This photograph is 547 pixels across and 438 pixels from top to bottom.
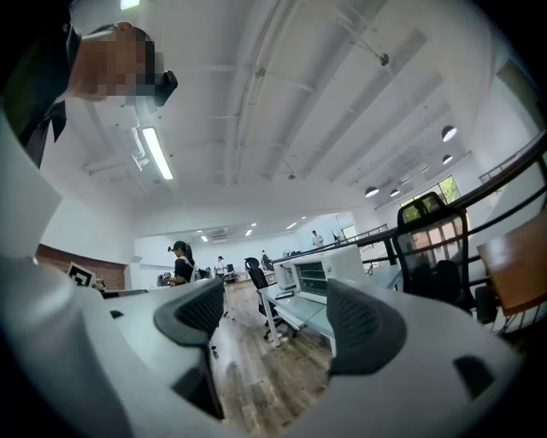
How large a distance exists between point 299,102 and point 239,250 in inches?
211.03

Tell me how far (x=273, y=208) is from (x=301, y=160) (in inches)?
69.48

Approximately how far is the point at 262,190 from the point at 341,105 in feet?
10.247

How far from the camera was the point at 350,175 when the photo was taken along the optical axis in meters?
4.907

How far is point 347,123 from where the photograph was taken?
8.642 ft

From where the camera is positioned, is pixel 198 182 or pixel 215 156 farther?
pixel 198 182

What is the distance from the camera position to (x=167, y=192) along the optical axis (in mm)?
2959

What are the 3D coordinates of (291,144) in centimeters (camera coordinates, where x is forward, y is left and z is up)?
(288.3, -43.3, 178.7)

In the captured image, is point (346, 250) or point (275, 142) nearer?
point (346, 250)

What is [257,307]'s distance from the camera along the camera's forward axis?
262.1 cm

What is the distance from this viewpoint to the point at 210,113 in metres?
1.747

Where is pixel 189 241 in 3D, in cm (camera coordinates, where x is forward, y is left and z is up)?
(501.5, 367.3, -106.6)

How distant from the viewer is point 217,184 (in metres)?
3.547

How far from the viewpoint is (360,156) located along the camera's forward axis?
3766 millimetres

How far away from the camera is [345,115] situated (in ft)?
8.114

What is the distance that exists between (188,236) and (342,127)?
6.832m

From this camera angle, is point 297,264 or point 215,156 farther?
point 215,156
